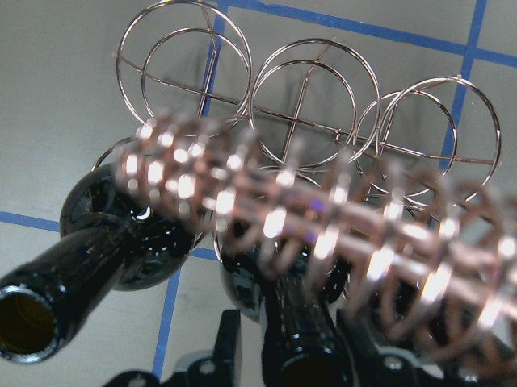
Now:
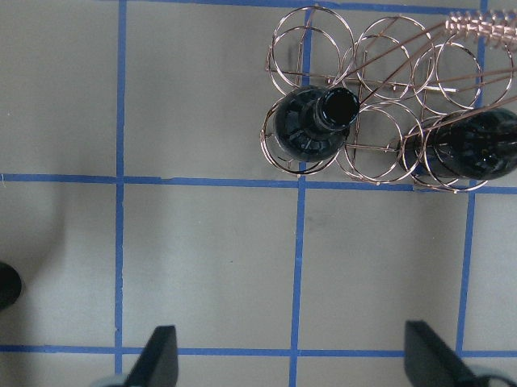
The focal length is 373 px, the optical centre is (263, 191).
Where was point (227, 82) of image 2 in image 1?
[97, 87]
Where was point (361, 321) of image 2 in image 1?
out of view
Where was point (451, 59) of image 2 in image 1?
[423, 112]
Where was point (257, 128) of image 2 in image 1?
hidden
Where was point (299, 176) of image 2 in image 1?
hidden
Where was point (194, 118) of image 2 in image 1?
[42, 129]
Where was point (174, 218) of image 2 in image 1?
out of view
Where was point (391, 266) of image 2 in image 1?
hidden
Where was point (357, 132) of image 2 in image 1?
hidden
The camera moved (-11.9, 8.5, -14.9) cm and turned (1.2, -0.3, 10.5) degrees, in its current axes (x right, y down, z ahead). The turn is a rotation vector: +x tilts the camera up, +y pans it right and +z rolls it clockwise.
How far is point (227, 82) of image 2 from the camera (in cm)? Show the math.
Match in image 1: (97, 87)
Lens distortion: small
Without the rotation = (97, 87) rotated by (-1.2, 0.3, -10.5) degrees = (85, 127)
Parallax in x = 85 - 227 = -142 px
Pixels from centre = 85 - 263 = -178 px
Depth = (focal length · move right - pixels from centre · move ahead) / parallax = (373 · (-11.9) - (-178) · (-14.9)) / (-142) = (-4438.7 - 2652.2) / (-142) = -7090.9 / (-142) = 49.9 cm
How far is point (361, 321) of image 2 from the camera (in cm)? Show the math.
Match in image 1: out of view, so can't triangulate
Depth by eye ≈ 52.8 cm
